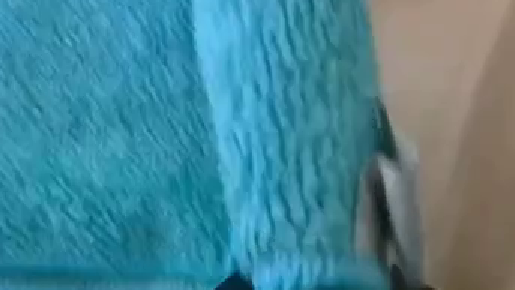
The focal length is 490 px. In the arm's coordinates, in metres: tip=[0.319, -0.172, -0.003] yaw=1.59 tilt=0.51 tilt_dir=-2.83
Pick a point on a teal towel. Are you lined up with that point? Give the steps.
Teal towel: pixel (21, 111)
Where the gripper would land: (325, 275)
Offset right in the image ≈ -0.077 m
Offset up in the image ≈ 0.040 m
Image right, in the arm's axes = (cos(yaw), sin(yaw)) = (cos(1.59), sin(1.59)) = (-0.019, 1.000)
Image up, in the arm's axes = (-sin(yaw), cos(yaw)) = (-1.000, -0.019)
Move = offset right × image right + offset up × image up = -0.077 × (-0.019, 1.000) + 0.040 × (-1.000, -0.019) = (-0.039, -0.078) m
Target = tip + move = (0.319, -0.172) + (-0.039, -0.078) = (0.280, -0.250) m
Distance to move = √((-0.039)² + (-0.078)²) = 0.087 m
Lined up (within 0.02 m)? 0.087 ≥ 0.02, so no
